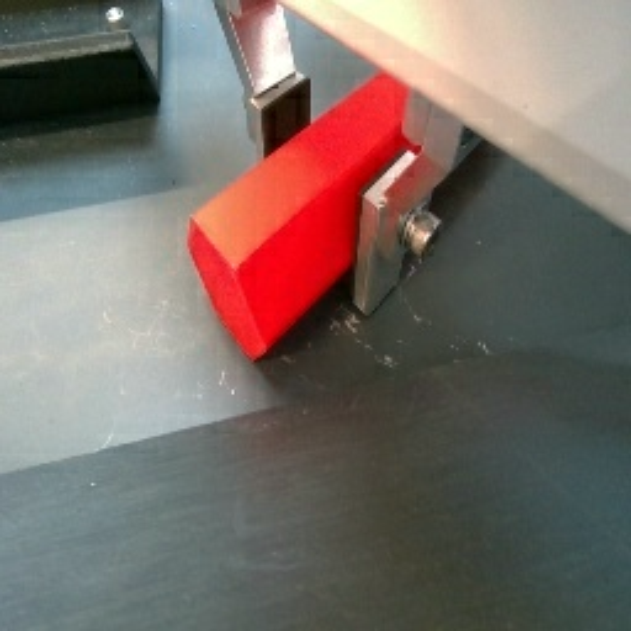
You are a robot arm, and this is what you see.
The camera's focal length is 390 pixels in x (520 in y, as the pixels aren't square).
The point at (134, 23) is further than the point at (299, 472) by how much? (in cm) 14
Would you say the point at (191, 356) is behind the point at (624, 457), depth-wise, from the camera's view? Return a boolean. true
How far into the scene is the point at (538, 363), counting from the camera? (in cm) 11
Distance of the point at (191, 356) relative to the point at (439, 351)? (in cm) 9
